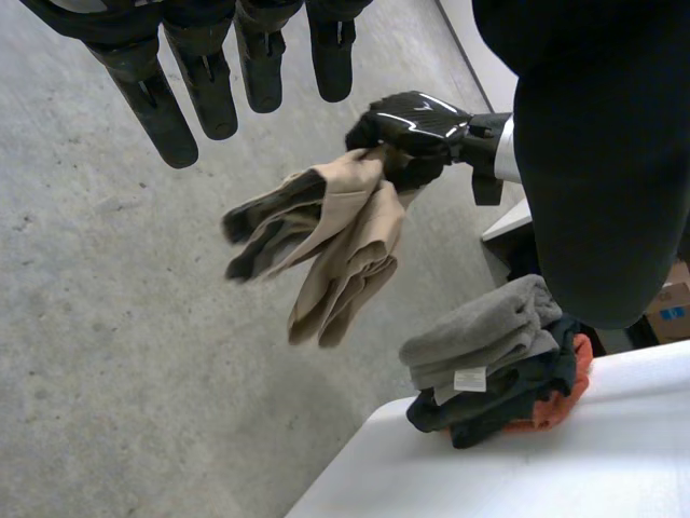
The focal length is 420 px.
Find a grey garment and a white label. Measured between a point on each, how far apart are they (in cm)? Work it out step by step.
Grey garment: pixel (490, 331), depth ≈ 55.4 cm
White label: pixel (470, 380), depth ≈ 57.6 cm
Difference in the image plane ≈ 7.2 cm
Depth difference = 57.6 - 55.4 = 2.2 cm
Distance = sqrt(difference in the image plane^2 + depth difference^2) = sqrt(7.2^2 + 2.2^2) = 7.5 cm
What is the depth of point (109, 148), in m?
0.691
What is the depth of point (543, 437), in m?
0.546
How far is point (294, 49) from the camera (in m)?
1.208
